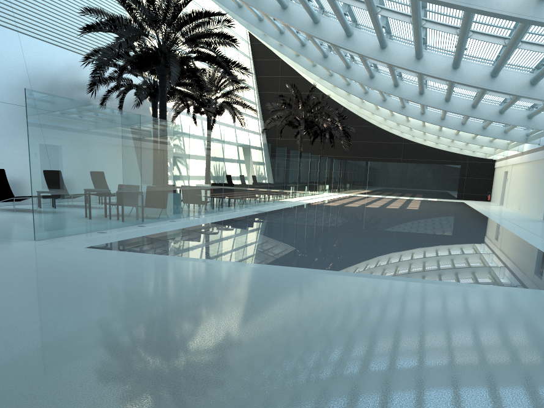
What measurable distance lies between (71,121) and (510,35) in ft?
29.7

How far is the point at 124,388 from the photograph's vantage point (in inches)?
135

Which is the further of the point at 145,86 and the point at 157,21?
the point at 145,86

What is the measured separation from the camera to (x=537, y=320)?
5731mm

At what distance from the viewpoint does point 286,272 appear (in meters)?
7.99

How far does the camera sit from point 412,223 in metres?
18.8

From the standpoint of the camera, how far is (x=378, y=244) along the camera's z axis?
12.4 m

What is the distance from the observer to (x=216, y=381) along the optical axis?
3.62 meters

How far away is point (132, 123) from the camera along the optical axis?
13328 mm

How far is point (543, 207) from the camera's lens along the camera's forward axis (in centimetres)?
2333

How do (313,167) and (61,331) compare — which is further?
(313,167)

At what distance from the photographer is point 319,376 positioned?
3781mm

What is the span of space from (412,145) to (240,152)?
88.7 feet

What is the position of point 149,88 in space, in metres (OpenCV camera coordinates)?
(-4.75, -4.37, 22.11)

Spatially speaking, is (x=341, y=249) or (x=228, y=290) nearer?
(x=228, y=290)

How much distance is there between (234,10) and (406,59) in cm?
968

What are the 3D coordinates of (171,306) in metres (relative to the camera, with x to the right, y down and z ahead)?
(-1.07, 1.09, 5.65)

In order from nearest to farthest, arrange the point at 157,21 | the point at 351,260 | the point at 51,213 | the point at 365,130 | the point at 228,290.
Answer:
the point at 228,290 → the point at 351,260 → the point at 51,213 → the point at 157,21 → the point at 365,130

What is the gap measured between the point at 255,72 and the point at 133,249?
3982 centimetres

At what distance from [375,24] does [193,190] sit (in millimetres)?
7163

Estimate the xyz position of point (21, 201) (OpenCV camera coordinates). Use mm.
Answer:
(-8247, -33, 18203)

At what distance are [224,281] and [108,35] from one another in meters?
21.5

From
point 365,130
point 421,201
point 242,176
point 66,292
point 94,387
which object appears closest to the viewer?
point 94,387
